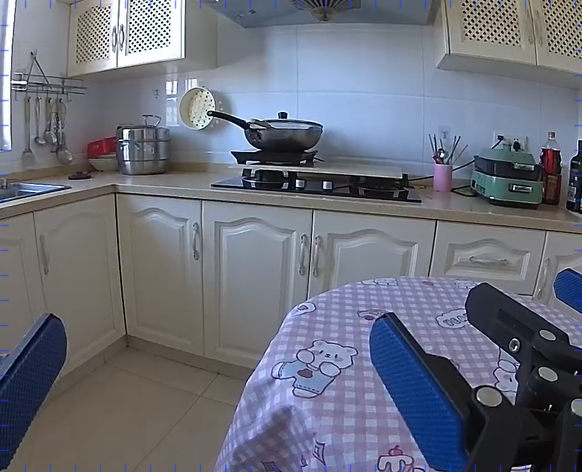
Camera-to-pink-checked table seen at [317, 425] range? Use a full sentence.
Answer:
The pink-checked table seen at [317, 425] has a depth from the camera of 14.8 inches.
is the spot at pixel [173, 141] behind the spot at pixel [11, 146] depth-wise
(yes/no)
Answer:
yes
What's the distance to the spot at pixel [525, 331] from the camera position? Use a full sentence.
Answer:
The spot at pixel [525, 331] sits 4.8 inches from the camera.
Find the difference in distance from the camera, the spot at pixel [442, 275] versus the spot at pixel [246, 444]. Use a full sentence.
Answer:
The spot at pixel [442, 275] is more remote from the camera than the spot at pixel [246, 444] by 28.1 inches.
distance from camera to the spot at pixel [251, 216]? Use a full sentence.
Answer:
The spot at pixel [251, 216] appears at a camera distance of 51.3 inches.
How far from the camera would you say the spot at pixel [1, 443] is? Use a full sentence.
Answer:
From where the picture was taken, the spot at pixel [1, 443] is about 2.6 inches away.
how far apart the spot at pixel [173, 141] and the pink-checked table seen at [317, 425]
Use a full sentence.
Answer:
The spot at pixel [173, 141] and the pink-checked table seen at [317, 425] are 72.0 inches apart.
